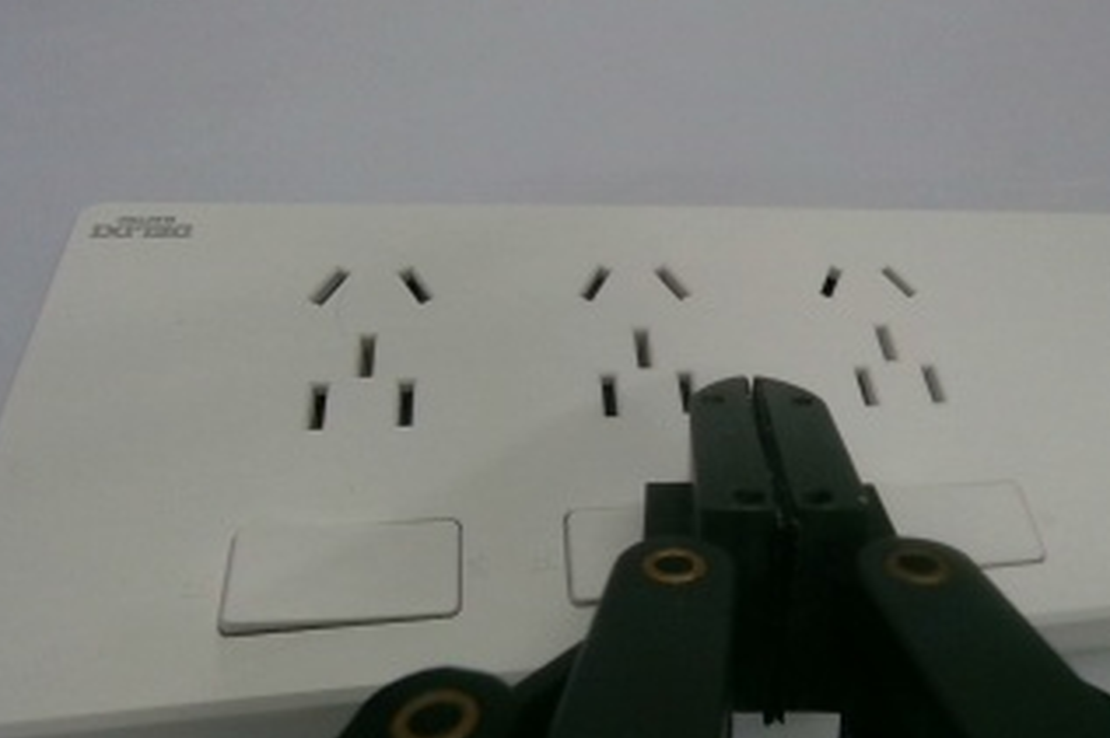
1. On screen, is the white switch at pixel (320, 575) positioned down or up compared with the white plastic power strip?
Down.
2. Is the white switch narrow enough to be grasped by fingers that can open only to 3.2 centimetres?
Yes.
